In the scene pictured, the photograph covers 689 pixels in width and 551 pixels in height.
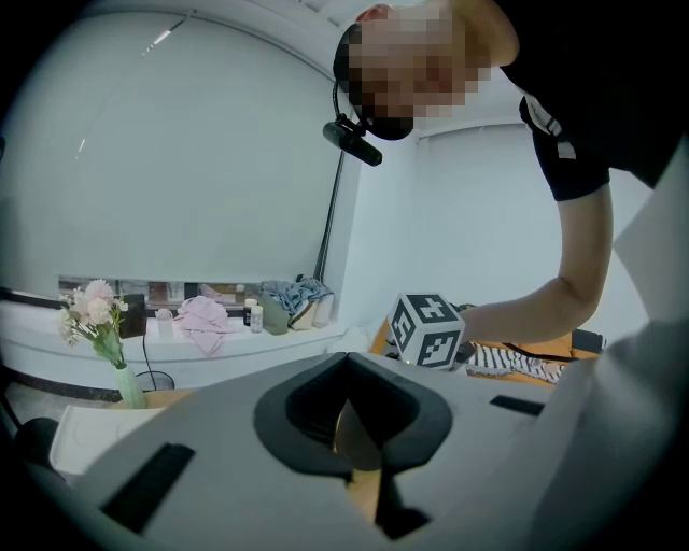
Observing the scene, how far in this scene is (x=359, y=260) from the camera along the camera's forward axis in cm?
128.3

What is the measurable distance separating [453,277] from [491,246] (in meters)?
0.486

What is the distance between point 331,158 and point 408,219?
105.3cm

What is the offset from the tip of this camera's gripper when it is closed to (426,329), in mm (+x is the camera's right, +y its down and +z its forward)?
(75, 1, 39)

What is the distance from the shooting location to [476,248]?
135.0 centimetres

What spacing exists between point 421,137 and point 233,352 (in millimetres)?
2900

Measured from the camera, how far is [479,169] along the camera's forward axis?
4.136ft

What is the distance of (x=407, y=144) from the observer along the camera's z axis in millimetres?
1490

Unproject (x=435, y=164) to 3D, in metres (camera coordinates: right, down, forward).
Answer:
(1.128, -1.398, 1.623)

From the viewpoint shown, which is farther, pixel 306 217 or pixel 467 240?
pixel 467 240

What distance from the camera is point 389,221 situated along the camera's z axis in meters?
1.468

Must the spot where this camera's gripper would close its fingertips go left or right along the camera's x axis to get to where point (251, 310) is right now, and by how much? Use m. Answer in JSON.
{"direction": "left", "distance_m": 0.537}

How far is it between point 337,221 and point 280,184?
515 millimetres

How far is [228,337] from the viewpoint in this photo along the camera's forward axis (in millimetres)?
710

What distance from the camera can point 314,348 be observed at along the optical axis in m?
1.113

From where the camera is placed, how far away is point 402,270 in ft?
5.897

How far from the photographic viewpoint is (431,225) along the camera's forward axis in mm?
1698

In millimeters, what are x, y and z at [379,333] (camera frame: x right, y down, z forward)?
(277, 453, 1236)

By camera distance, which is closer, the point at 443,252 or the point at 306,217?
the point at 306,217

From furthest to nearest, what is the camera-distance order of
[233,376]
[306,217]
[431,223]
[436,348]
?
[431,223]
[306,217]
[233,376]
[436,348]

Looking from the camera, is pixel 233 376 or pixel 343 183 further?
pixel 343 183

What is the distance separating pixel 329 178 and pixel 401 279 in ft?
4.238

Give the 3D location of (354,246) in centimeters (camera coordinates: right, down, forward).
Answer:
(7.7, -22.4, 121.9)

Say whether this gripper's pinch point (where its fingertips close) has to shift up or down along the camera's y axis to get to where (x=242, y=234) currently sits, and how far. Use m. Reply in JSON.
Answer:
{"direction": "up", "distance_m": 0.319}

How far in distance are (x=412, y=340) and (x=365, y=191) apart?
50.26 inches

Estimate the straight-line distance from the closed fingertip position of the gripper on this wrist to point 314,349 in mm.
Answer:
1136

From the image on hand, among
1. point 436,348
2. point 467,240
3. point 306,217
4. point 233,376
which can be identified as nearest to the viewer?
point 436,348
